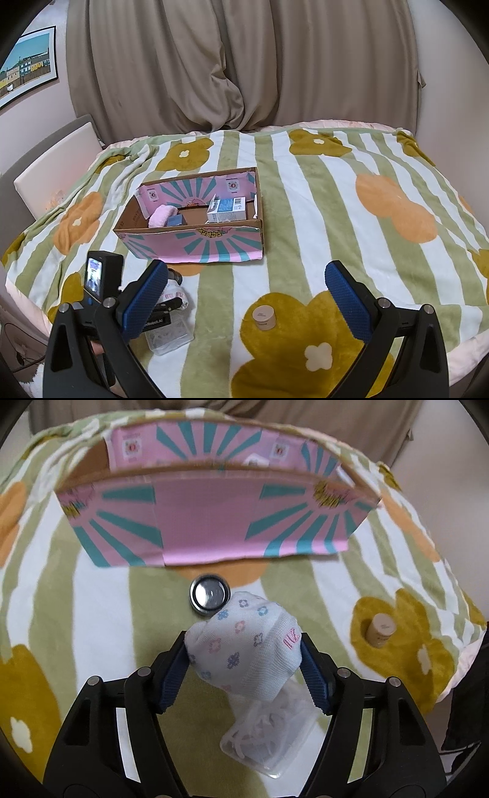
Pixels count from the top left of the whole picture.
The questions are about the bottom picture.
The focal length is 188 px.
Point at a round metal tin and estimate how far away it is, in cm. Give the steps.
Location: (210, 595)
Endpoints: (191, 607), (225, 581)
Span in pixels = sqrt((225 - 191)^2 + (607 - 581)^2) = 43 px
Actual span ≈ 4.2 cm
Depth = focal length * actual span / span in pixels = 188 * 4.2 / 43 = 18.4 cm
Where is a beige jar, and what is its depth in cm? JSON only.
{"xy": [380, 633], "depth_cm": 18.4}
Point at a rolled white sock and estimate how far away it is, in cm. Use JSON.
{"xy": [238, 660], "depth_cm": 9.6}
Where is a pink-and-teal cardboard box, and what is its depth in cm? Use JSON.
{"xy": [208, 528], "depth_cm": 16.5}
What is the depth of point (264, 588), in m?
0.20
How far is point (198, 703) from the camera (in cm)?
14.1
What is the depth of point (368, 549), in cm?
28.5
